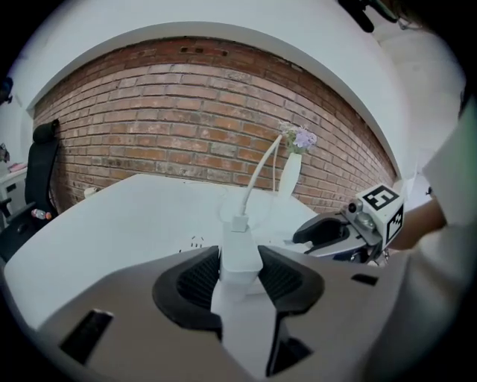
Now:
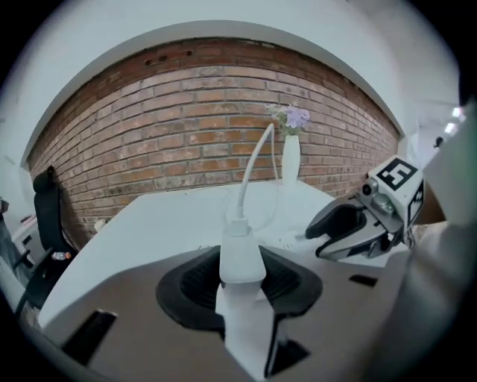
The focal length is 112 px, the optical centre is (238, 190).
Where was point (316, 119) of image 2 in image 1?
[321, 144]
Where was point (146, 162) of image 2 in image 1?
[154, 142]
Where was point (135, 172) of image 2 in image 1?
[139, 149]
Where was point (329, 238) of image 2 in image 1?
[313, 245]
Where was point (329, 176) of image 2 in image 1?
[321, 199]
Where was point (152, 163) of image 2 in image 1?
[159, 145]
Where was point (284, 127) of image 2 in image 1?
[291, 144]
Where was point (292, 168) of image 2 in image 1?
[289, 184]
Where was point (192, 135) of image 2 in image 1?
[205, 129]
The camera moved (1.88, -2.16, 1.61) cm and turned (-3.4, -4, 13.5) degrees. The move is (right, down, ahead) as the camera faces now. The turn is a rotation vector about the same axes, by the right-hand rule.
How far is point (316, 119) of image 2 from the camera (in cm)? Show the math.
Match in image 1: (321, 144)
Lens distortion: too large to triangulate
Depth ≈ 48.1 cm
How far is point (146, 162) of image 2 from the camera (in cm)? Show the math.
Match in image 1: (154, 142)
Lens distortion: too large to triangulate
Depth ≈ 41.9 cm
